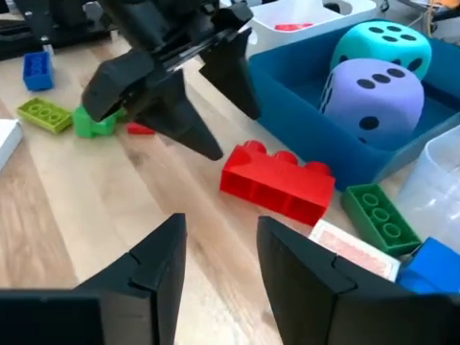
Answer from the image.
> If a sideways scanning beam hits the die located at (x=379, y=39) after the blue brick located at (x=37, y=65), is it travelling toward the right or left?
Right.
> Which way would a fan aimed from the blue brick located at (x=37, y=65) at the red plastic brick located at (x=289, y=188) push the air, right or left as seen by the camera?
Right.
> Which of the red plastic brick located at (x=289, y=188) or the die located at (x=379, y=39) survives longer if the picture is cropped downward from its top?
The red plastic brick.
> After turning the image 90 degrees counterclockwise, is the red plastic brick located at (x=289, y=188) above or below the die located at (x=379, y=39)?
Below.
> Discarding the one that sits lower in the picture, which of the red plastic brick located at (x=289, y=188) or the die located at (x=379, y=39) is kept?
The die.
